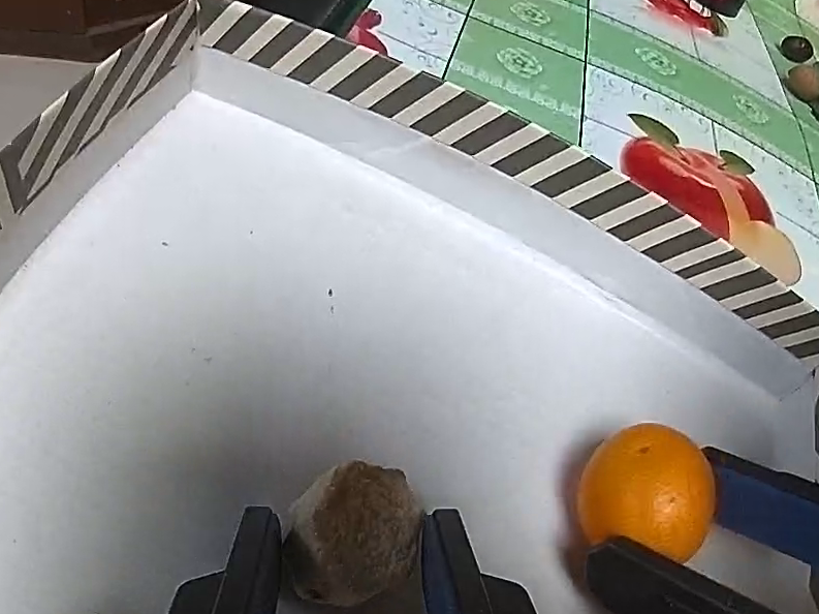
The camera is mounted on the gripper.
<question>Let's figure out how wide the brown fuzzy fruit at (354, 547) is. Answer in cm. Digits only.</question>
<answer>2.5</answer>
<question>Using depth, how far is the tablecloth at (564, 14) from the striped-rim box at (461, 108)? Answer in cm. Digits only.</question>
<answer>17.2</answer>
